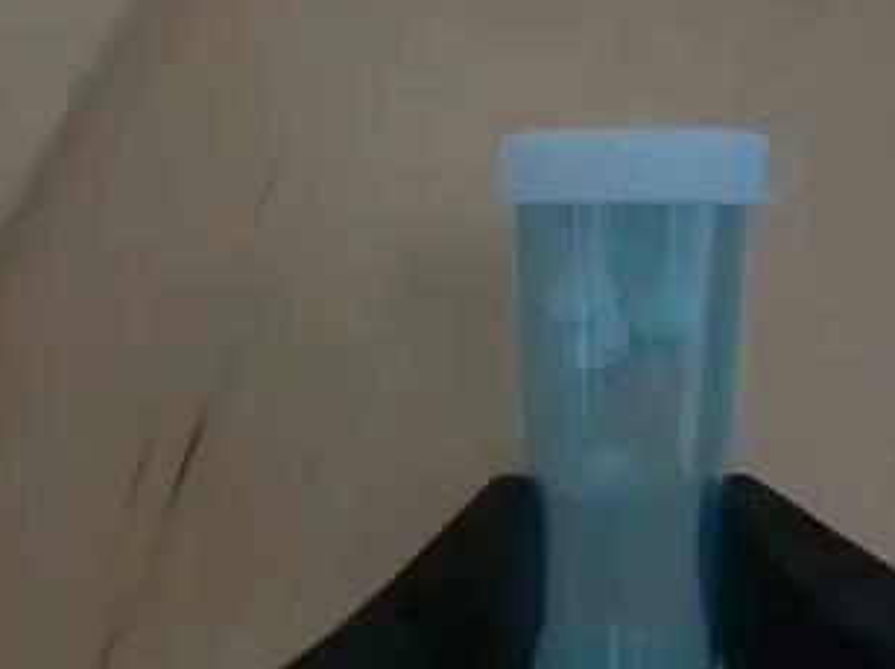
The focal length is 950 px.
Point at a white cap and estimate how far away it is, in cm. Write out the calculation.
Pixel: (565, 165)
Edges: (501, 166), (764, 166)
Size in the image = 764 − 501 = 263 px
Real size ≈ 2.5 cm
Depth = focal length × real size ÷ size in the image = 950 × 2.5 ÷ 263 = 9.0 cm
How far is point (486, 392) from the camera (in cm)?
12.9
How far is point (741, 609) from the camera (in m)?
0.09
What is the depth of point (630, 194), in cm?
8.6
